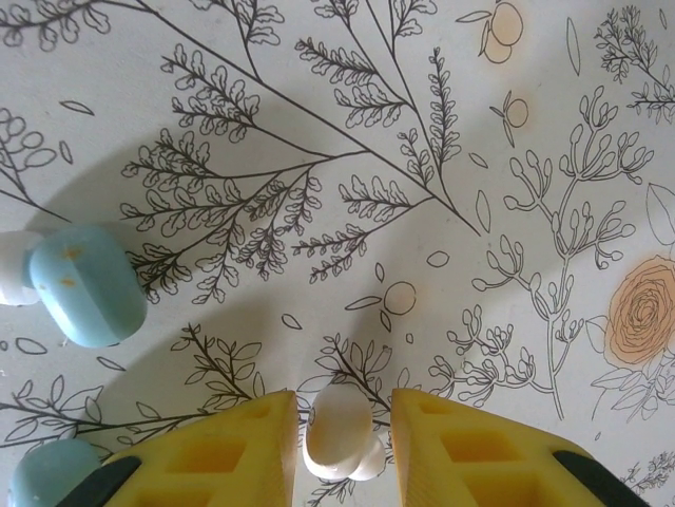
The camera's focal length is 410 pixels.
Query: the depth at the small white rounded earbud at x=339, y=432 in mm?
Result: Somewhere near 93 mm.
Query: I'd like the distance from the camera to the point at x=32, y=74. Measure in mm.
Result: 68 mm.
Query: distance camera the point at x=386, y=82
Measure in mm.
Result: Roughly 89 mm from the viewpoint.
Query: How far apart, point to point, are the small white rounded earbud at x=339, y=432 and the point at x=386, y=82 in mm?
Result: Looks like 78 mm.
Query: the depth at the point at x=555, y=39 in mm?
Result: About 102 mm.
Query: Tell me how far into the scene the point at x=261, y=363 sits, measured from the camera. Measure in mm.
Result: 94 mm or so.
